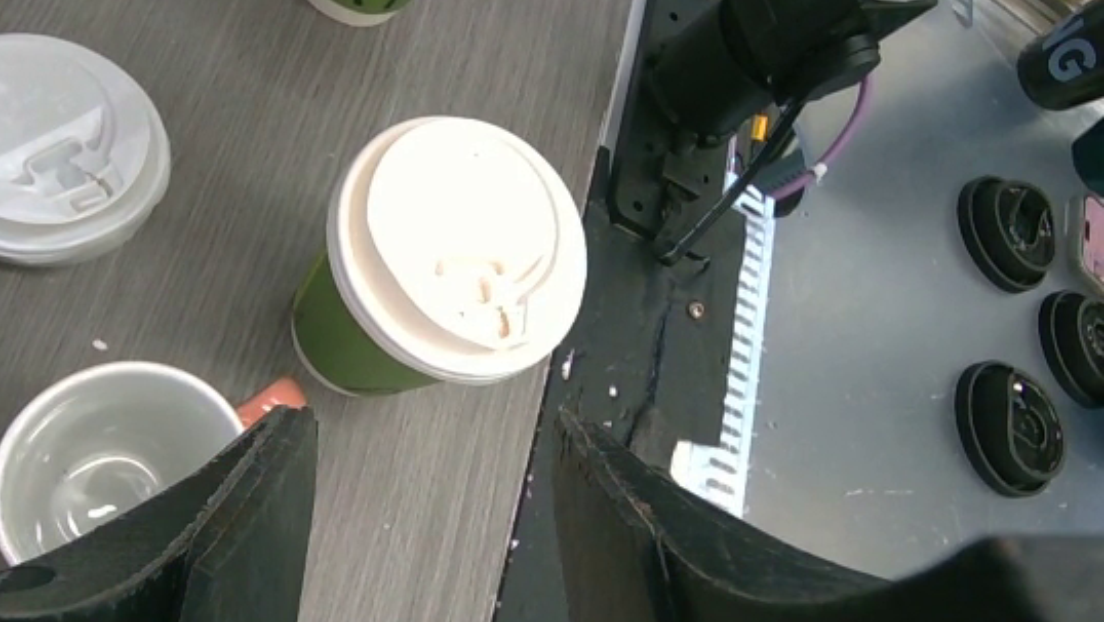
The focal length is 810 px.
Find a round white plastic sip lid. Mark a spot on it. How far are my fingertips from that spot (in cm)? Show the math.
Where the fingertips would meet: pixel (431, 425), depth ~ 14.9 cm
Round white plastic sip lid: pixel (33, 146), depth ~ 28.7 cm
Forward = object depth - fingertip depth = 28.7 - 14.9 = 13.8 cm
Right of the fingertips ~ -14.6 cm
Down from the fingertips ~ -8.3 cm
Distance = sqrt(forward**2 + right**2 + down**2) = sqrt(13.8**2 + (-14.6)**2 + (-8.3)**2) = 21.7 cm
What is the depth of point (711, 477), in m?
0.416
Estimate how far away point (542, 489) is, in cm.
37.4
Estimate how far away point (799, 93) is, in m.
0.380
